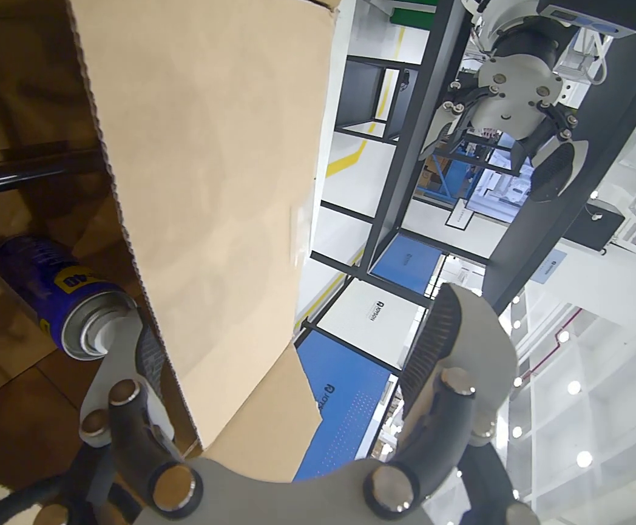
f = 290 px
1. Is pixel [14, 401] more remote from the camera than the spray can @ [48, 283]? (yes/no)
yes
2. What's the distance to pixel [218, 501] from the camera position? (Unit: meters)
Approximately 0.063 m.
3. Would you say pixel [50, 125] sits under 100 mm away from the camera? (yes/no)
no
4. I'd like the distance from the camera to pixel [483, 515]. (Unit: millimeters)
Looks like 74 mm.
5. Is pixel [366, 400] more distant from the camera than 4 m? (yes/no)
no
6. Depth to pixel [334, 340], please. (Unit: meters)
Roughly 2.909 m from the viewpoint.
